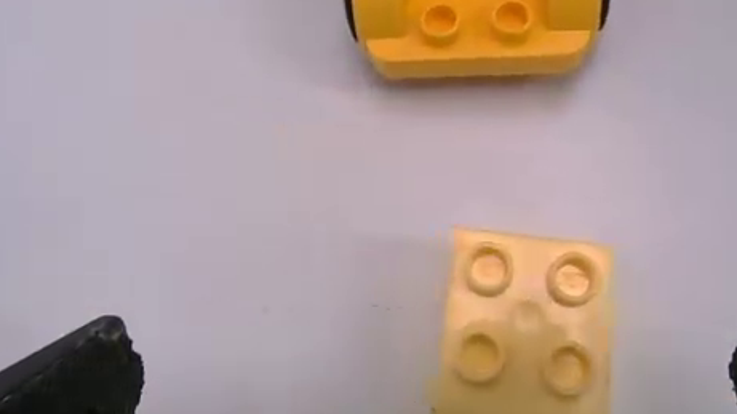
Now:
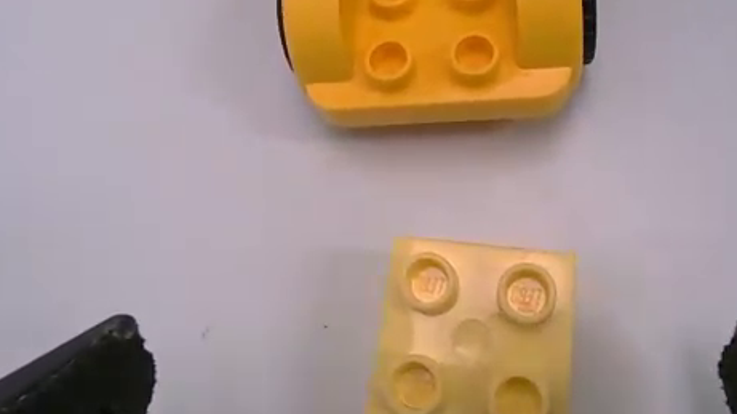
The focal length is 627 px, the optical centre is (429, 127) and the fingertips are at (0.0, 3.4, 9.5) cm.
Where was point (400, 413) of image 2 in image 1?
[467, 377]
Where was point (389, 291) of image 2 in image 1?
[453, 275]
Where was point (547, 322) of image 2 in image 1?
[590, 302]
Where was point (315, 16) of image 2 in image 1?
out of view
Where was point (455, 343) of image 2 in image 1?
[513, 319]
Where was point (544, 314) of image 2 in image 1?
[588, 295]
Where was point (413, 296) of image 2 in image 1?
[475, 280]
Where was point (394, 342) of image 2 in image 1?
[460, 319]
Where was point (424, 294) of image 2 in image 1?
[484, 278]
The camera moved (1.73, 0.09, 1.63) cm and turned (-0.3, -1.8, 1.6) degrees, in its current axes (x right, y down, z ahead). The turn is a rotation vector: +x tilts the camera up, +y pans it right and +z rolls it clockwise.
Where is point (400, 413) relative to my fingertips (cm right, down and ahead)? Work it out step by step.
Match in image 1: (467, 377)
Lens distortion: small
With the camera's turn undone = (467, 377) rotated by (0.3, 1.8, -1.6) degrees = (494, 372)
Disparity in x = 494 − 400 = 94 px
Pixels from centre = 494 − 429 = 65 px
Depth = (focal length × move right − pixels from centre × move ahead) ÷ disparity = (627 × 1.73 − 65 × 1.63) ÷ 94 = (1084.71 − 105.95) ÷ 94 = 978.76 ÷ 94 = 10.4 cm
Right of the camera = (x − centre x) × depth ÷ focal length = (400 − 429) × 10.4 ÷ 627 = -0.5 cm
Down from the camera = (y − centre y) × depth ÷ focal length = (413 − 127) × 10.4 ÷ 627 = 4.7 cm
From the fingertips = (right, down, depth) − fingertips = (-0.5, 4.7, 10.4) − (0.0, 3.4, 9.5) = (-0.5, 1.3, 0.9) cm
Between the fingers? maybe
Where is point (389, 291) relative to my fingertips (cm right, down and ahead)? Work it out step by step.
Match in image 1: (453, 275)
Lens distortion: small
With the camera's turn undone = (453, 275) rotated by (0.3, 1.8, -1.6) degrees = (477, 271)
Disparity in x = 477 − 389 = 88 px
Pixels from centre = 477 − 429 = 48 px
Depth = (focal length × move right − pixels from centre × move ahead) ÷ disparity = (627 × 1.73 − 48 × 1.63) ÷ 88 = (1084.71 − 78.24) ÷ 88 = 1006.47 ÷ 88 = 11.4 cm
Right of the camera = (x − centre x) × depth ÷ focal length = (389 − 429) × 11.4 ÷ 627 = -0.7 cm
Down from the camera = (y − centre y) × depth ÷ focal length = (291 − 127) × 11.4 ÷ 627 = 3.0 cm
From the fingertips = (right, down, depth) − fingertips = (-0.7, 3.0, 11.4) − (0.0, 3.4, 9.5) = (-0.7, -0.4, 1.9) cm
Between the fingers? no
